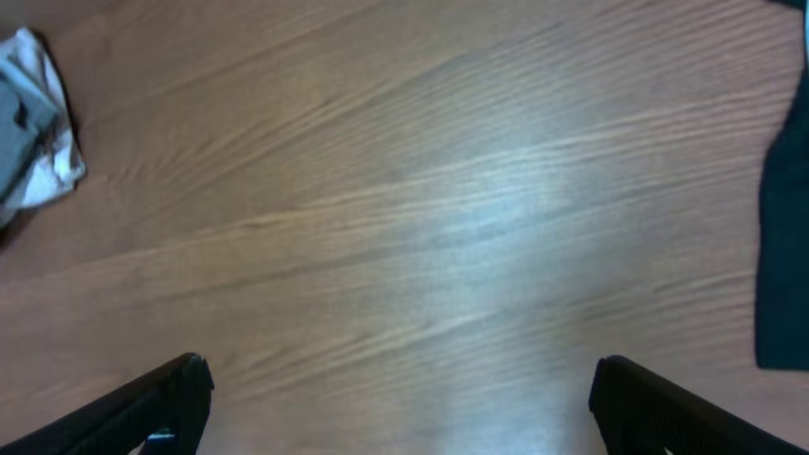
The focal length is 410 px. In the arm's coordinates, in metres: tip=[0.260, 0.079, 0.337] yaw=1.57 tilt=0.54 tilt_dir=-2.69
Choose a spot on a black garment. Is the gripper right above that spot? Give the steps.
Black garment: pixel (781, 295)
Spot straight below the gripper: (486, 276)
Gap right in the picture ≈ 0.255 m
Gap up in the picture ≈ -0.009 m
Picture right, in the arm's axes = (cos(yaw), sin(yaw)) = (cos(1.57), sin(1.57)) = (0.001, 1.000)
Picture up, in the arm's axes = (-sin(yaw), cos(yaw)) = (-1.000, 0.001)
Move = gap right × picture right + gap up × picture up = 0.255 × (0.001, 1.000) + (-0.009) × (-1.000, 0.001) = (0.009, 0.255) m
New position = tip + move = (0.260, 0.079) + (0.009, 0.255) = (0.269, 0.334) m
Distance to move = √(0.009² + 0.255²) = 0.255 m
Lined up (within 0.02 m)? 0.255 ≥ 0.02, so no
